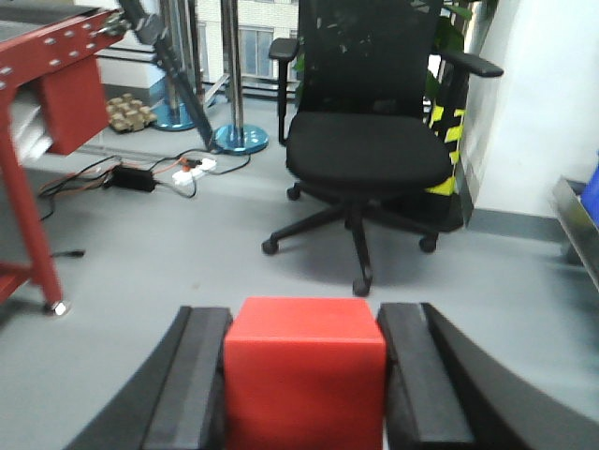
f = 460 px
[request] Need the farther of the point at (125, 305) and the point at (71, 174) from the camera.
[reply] The point at (71, 174).
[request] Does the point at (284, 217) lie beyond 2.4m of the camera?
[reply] No.
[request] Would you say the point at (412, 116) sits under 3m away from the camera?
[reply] Yes.
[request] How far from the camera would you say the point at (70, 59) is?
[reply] ~1.26m.
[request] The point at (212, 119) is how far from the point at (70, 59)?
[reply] ~1.43m.
